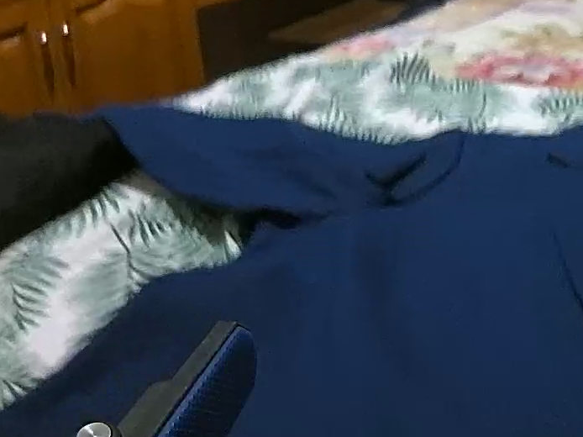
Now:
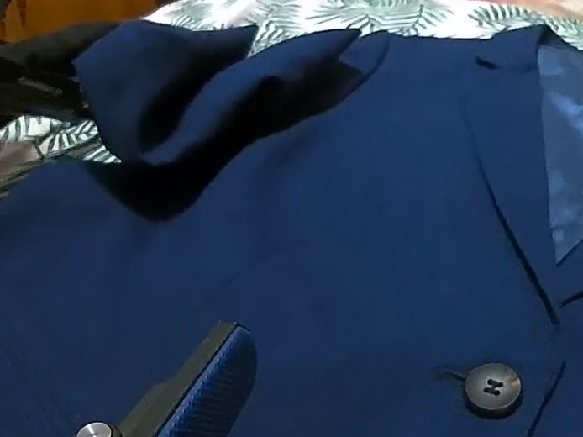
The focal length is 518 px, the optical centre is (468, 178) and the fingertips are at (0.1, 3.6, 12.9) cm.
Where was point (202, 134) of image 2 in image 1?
[289, 223]
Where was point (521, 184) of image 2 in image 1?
out of view
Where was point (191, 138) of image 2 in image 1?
[279, 226]
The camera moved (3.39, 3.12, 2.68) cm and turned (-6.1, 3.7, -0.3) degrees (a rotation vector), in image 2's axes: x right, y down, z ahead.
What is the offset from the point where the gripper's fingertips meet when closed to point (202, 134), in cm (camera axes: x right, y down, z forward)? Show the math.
Same point in image 1: (289, 223)
Lens distortion: too large to triangulate
Estimated depth ≈ 24.6 cm
Right of the camera ≈ -14.0 cm
Down from the camera ≈ -2.4 cm
From the fingertips = (right, down, depth) - fingertips = (-14.0, -2.4, 24.6) - (0.1, 3.6, 12.9) = (-14.1, -6.0, 11.7) cm
Between the fingers? no
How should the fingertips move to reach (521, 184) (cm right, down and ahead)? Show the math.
Same point in image 1: out of view, so can't triangulate
Estimated depth ≈ 27.5 cm
Right of the camera = (x - centre x) * depth / focal length = (521 - 468) * 27.5 / 518 = 2.8 cm
Down from the camera = (y - centre y) * depth / focal length = (184 - 178) * 27.5 / 518 = 0.3 cm
From the fingertips = (right, down, depth) - fingertips = (2.8, 0.3, 27.5) - (0.1, 3.6, 12.9) = (2.7, -3.3, 14.6) cm
Between the fingers? no
